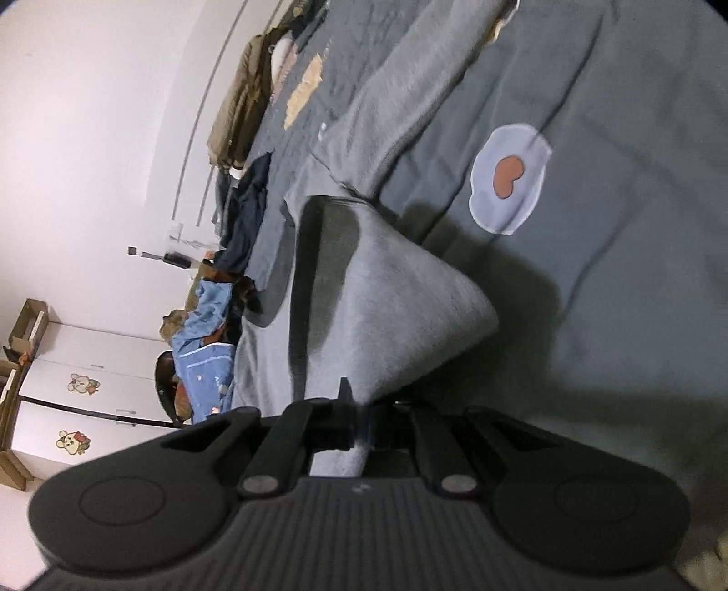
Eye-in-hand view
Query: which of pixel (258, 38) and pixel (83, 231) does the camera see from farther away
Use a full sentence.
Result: Comparing how far pixel (258, 38) and pixel (83, 231) are from the camera, the farther is pixel (83, 231).
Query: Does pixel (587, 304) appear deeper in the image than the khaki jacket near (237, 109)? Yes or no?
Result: no
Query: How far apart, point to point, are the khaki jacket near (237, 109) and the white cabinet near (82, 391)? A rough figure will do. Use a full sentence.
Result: From the khaki jacket near (237, 109) to the white cabinet near (82, 391) it is 207 centimetres.
